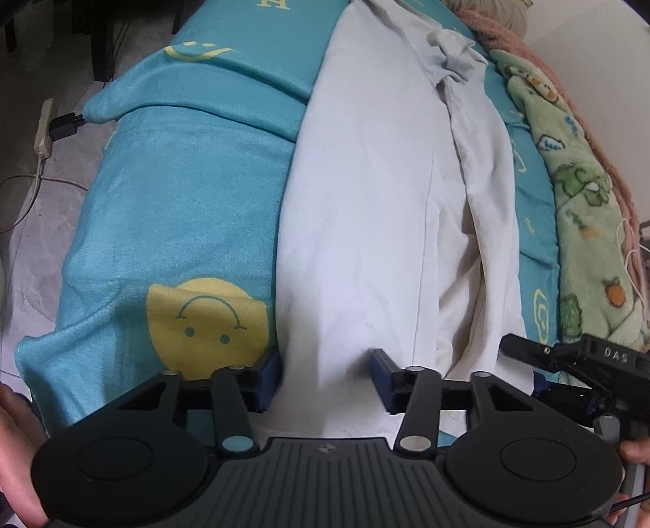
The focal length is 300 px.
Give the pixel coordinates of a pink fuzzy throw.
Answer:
(604, 157)

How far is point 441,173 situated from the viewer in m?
0.256

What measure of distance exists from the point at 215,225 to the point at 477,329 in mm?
194

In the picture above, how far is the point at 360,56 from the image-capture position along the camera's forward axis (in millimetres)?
257

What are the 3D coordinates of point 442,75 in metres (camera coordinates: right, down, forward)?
(0.153, -0.278, 0.314)

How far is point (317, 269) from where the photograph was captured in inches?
6.41

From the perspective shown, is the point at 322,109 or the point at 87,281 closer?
the point at 87,281

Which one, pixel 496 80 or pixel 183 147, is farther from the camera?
pixel 496 80

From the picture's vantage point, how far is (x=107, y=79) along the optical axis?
48.6 cm

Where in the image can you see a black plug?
(65,126)

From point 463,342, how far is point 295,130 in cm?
20.6

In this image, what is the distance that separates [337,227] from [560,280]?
48.2cm

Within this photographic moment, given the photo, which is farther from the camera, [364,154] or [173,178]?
[364,154]

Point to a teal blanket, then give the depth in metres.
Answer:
(182, 195), 0.167 metres

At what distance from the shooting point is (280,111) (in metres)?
0.205

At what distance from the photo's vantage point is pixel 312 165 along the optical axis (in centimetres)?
18.9

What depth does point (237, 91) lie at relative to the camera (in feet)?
0.646

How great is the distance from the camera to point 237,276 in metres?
0.167

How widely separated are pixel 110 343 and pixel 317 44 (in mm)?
334

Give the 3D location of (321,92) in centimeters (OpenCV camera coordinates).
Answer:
(-0.5, -15.5, 21.2)

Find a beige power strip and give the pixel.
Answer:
(44, 130)
